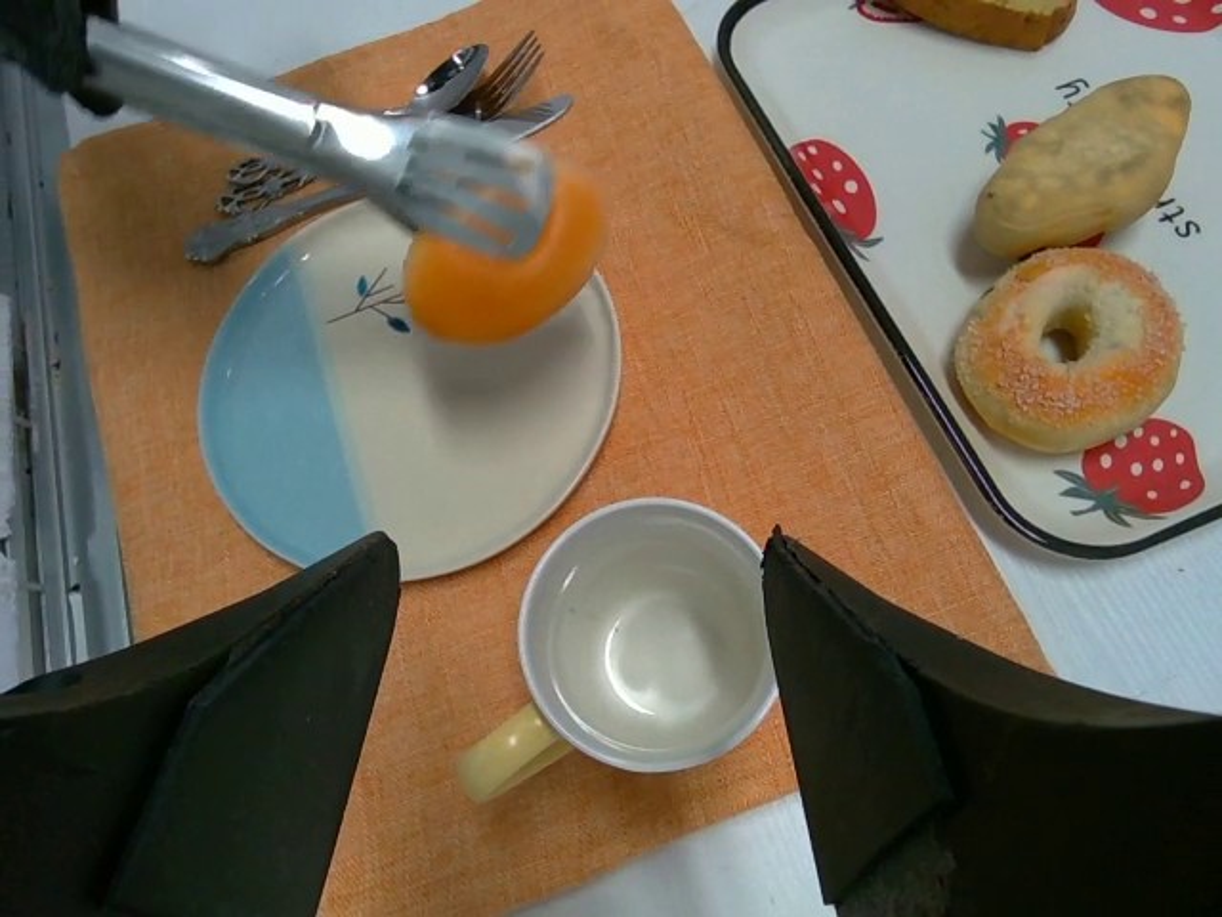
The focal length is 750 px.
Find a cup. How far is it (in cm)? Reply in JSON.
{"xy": [642, 635], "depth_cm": 31.3}
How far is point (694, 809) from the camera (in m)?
0.290
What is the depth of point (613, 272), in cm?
37.9
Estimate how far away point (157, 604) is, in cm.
33.9
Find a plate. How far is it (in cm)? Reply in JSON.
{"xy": [350, 425], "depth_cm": 36.0}
